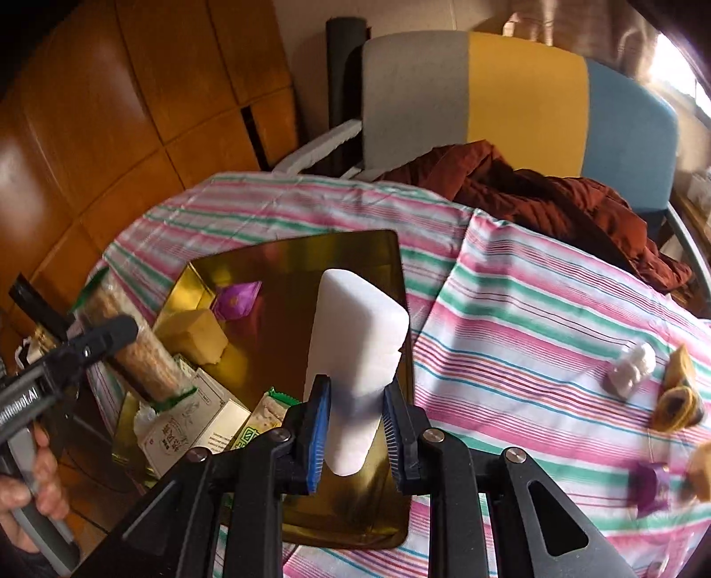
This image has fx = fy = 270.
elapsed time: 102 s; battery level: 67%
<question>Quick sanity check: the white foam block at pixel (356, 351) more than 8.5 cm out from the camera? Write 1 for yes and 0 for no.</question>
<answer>1</answer>
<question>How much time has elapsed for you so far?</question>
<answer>102 seconds</answer>
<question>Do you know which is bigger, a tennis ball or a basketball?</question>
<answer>A basketball</answer>
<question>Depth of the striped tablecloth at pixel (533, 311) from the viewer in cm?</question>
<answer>~25 cm.</answer>
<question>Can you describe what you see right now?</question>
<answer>I see my gripper around a white object above a shiny gold tray of small items on a striped tablecloth, with a hand holding another gripper tool at the left and a chair behind the table.</answer>
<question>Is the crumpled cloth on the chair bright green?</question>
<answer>No, the crumpled cloth on the chair is reddish brown.</answer>
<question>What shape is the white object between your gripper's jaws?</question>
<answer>It is a long block with rounded corners.</answer>
